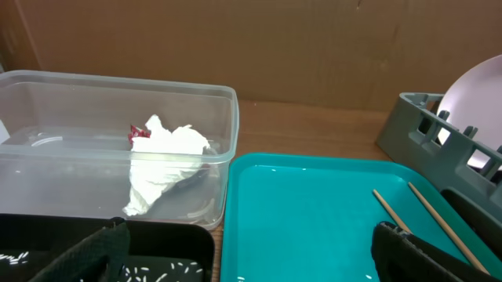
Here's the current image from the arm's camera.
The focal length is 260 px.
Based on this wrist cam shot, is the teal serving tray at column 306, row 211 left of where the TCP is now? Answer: Nope
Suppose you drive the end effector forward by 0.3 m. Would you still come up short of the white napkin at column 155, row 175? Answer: Nope
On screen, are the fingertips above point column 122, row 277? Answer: Yep
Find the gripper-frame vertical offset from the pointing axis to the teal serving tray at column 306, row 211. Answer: Down by 0.151 m
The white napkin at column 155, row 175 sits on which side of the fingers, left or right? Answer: Left
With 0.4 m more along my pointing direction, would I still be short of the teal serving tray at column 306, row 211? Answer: Nope
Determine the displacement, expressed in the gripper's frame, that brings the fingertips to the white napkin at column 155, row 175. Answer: Left by 0.110 m, then down by 0.092 m, then forward by 0.174 m
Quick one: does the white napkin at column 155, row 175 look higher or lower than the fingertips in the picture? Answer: Higher
